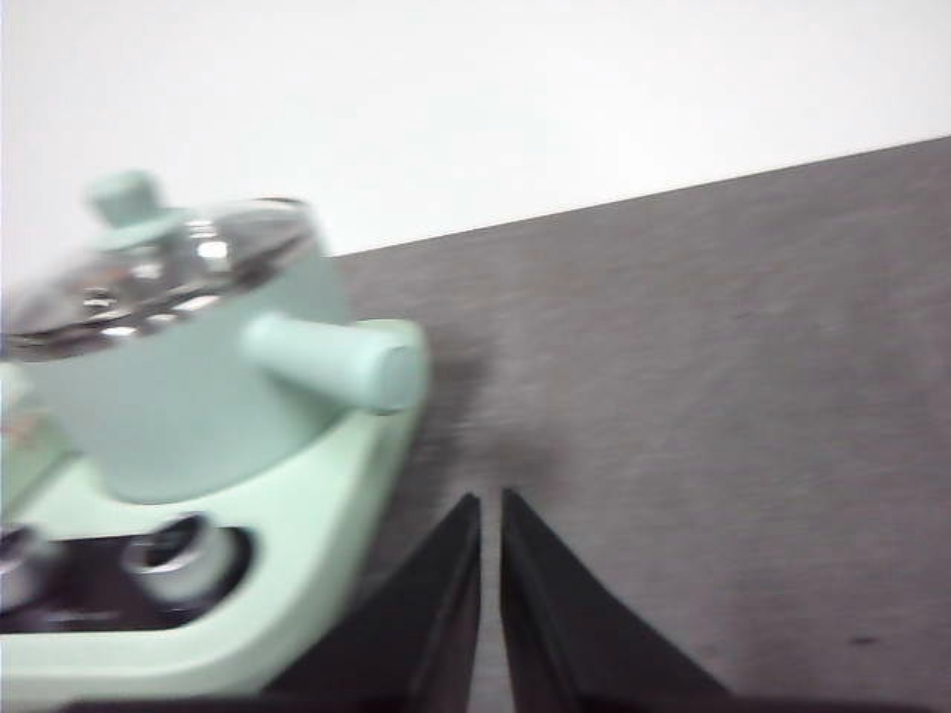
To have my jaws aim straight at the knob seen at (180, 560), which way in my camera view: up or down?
down

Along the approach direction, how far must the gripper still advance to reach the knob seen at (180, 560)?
3.8 inches

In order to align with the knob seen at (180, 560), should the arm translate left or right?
left

